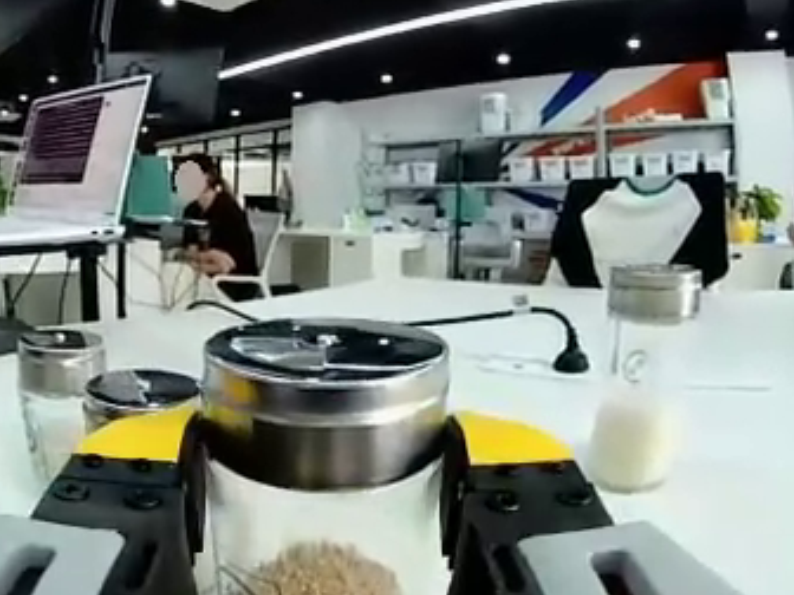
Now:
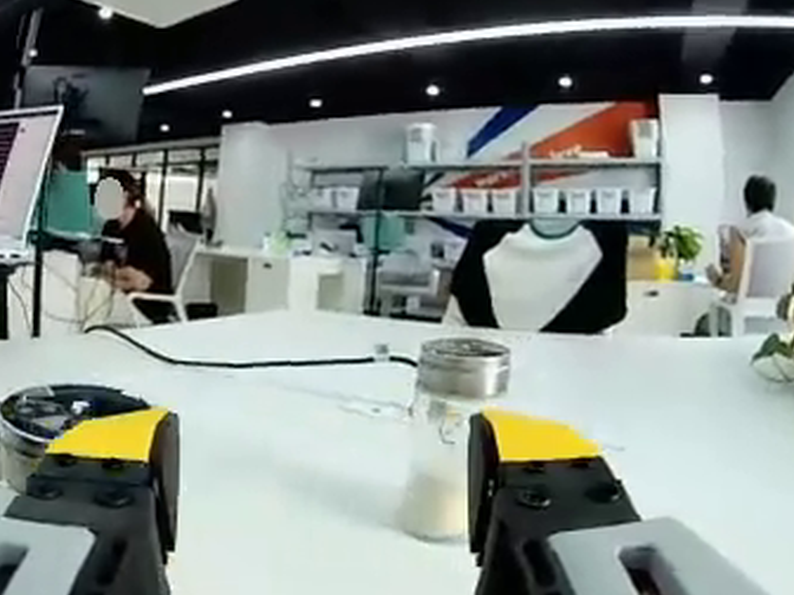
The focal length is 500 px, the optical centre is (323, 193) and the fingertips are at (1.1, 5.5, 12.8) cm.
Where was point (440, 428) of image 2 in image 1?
[625, 364]
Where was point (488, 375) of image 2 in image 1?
[684, 292]
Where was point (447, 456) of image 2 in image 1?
[637, 396]
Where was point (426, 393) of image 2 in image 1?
[621, 318]
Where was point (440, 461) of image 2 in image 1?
[632, 401]
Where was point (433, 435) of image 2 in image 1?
[618, 374]
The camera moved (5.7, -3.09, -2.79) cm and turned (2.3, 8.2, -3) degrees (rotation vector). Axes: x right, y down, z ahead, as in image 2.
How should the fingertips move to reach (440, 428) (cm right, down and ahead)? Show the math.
In image 1: (625, 364)
Lens distortion: too large to triangulate
Depth ≈ 24.6 cm
Right of the camera ≈ 6.4 cm
Down from the camera ≈ 12.9 cm
From the fingertips = (right, down, depth) − fingertips = (6.4, 12.9, 24.6) − (1.1, 5.5, 12.8) = (5.3, 7.4, 11.8) cm
If I closed now, would that point be between the fingertips? no
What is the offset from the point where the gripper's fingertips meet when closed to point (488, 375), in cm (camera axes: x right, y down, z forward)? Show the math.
In image 1: (684, 292)
Lens distortion: too large to triangulate
Depth ≈ 24.4 cm
Right of the camera ≈ 8.8 cm
Down from the camera ≈ 9.8 cm
From the fingertips = (right, down, depth) − fingertips = (8.8, 9.8, 24.4) − (1.1, 5.5, 12.8) = (7.7, 4.3, 11.6) cm
If I closed now, would that point be between the fingertips? no
